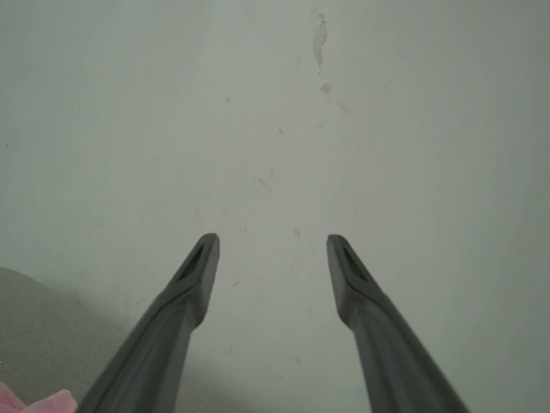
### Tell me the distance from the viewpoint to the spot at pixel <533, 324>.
I'd estimate 38.3 cm.

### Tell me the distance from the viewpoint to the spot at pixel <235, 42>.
I'd estimate 51.3 cm.

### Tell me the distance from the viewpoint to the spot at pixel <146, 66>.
I'd estimate 57.7 cm.

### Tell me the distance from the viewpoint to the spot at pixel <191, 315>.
I'd estimate 8.4 cm.

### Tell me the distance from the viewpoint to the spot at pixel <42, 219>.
I'd estimate 69.5 cm.

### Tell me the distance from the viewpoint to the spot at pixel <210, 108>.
I'd estimate 53.2 cm.

